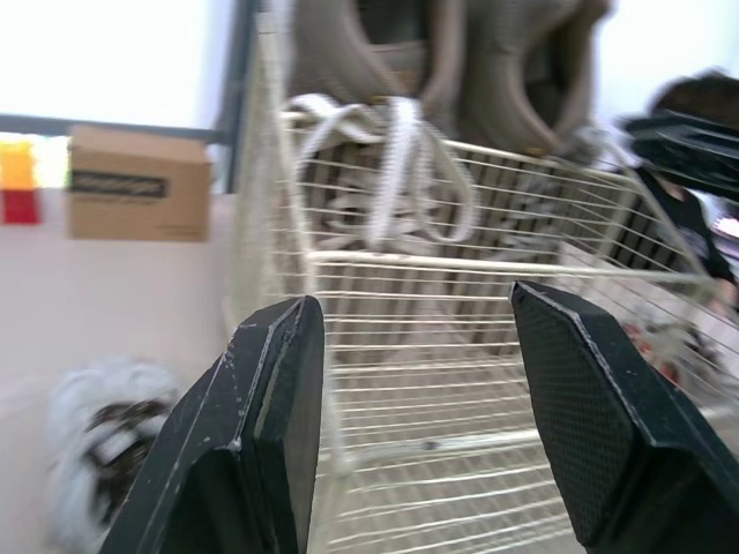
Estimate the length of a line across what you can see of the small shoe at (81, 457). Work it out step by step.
Actual size ≈ 8.9 cm
Opposite edges: (48, 521), (134, 360)
Apparent size = √((134 - 48)² + (521 - 360)²) = 183 px
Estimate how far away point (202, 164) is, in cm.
43.6
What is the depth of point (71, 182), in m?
0.40
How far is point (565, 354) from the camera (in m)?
0.07
